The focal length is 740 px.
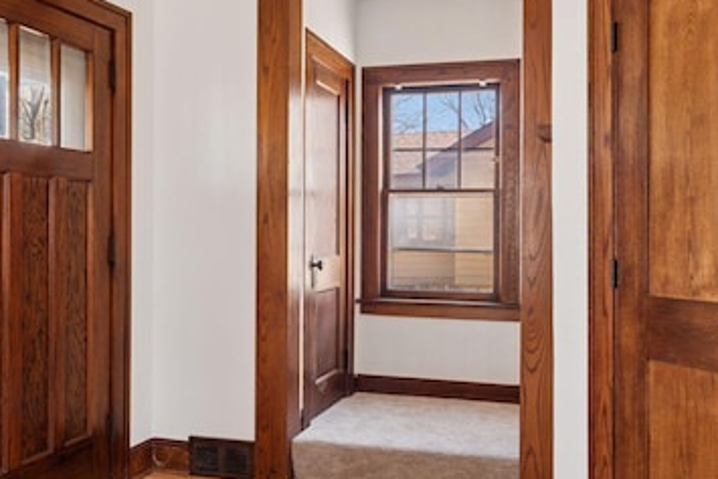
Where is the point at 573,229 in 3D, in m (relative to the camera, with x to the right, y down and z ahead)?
(0.71, -0.03, 2.42)

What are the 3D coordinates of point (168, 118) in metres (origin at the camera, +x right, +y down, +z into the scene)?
(-0.92, -0.59, 3.62)

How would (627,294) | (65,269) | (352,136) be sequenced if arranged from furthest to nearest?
(352,136)
(65,269)
(627,294)

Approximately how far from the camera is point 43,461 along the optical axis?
9.72 ft

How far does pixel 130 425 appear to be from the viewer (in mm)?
3480

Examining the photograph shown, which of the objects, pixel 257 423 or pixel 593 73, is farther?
pixel 257 423

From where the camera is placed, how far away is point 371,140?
4.64 metres

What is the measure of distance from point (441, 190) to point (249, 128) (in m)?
1.50

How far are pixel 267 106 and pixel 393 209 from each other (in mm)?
1442

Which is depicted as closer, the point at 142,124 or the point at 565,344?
the point at 565,344

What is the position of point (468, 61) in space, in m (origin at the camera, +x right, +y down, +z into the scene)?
(0.66, -1.07, 4.42)

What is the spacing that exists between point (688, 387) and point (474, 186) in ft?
8.46

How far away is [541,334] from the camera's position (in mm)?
3045

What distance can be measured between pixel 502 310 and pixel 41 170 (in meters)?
2.63

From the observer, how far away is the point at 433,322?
177 inches

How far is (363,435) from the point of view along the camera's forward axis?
11.8ft

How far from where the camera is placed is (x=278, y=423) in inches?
135

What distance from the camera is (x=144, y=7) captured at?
11.7ft

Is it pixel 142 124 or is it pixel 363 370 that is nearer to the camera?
pixel 142 124

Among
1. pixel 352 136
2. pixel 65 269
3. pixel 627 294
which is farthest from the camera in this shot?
pixel 352 136

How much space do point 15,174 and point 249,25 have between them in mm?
1295

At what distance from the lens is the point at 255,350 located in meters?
3.49

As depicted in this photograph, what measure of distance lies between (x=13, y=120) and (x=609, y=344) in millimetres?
2274
